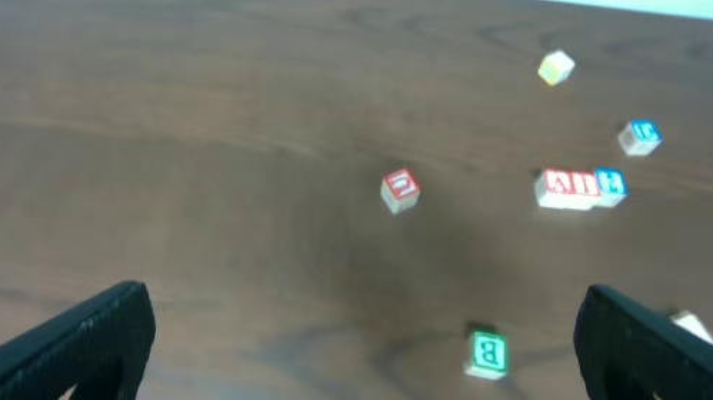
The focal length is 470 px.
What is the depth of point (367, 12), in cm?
69.7
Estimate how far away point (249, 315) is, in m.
0.433
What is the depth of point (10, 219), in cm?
46.9
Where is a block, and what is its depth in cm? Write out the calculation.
Pixel: (400, 192)
Opposite edges: (391, 173), (409, 208)
Apparent size = √((409 - 391)² + (208 - 173)²) = 39 px
True size ≈ 4.1 cm
Distance = focal length × true size / apparent size = 470 × 4.1 / 39 = 49.4 cm
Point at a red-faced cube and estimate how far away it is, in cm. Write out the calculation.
Pixel: (565, 187)
Opposite edges: (566, 207), (568, 171)
Apparent size = √((568 - 566)² + (207 - 171)²) = 36 px
True size ≈ 4.0 cm
Distance = focal length × true size / apparent size = 470 × 4.0 / 36 = 52.2 cm
